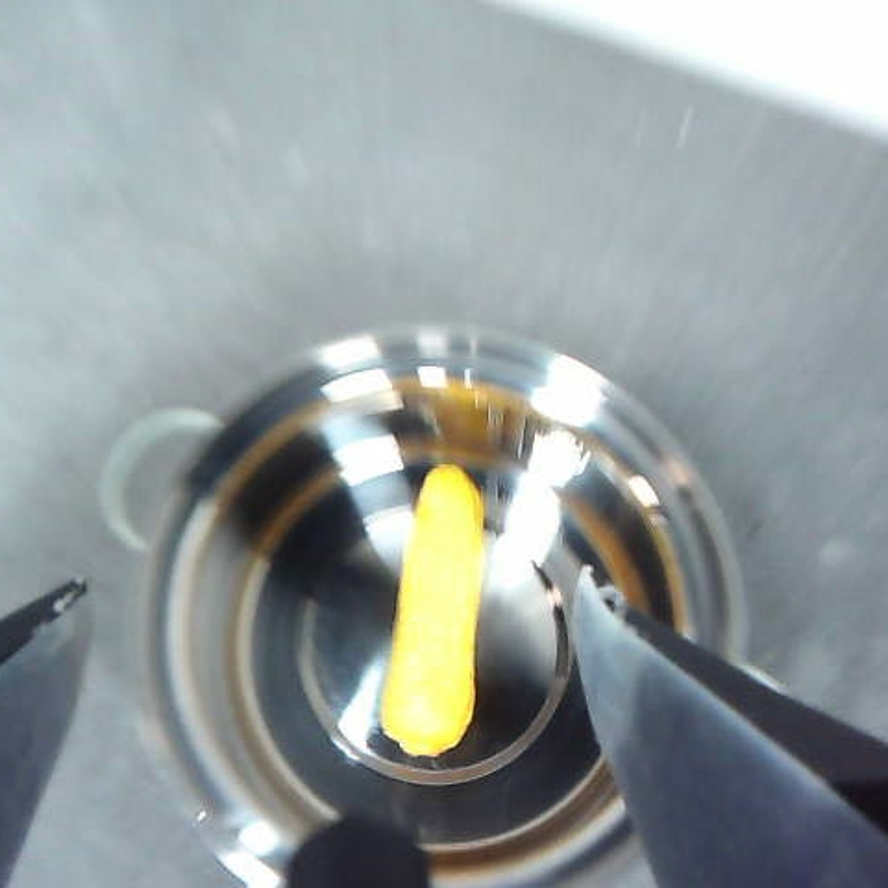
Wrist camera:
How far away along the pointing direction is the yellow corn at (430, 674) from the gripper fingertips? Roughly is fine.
20 cm
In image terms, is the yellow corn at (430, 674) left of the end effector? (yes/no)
no
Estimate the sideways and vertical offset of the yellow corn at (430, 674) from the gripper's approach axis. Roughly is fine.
4 cm right, then 15 cm down
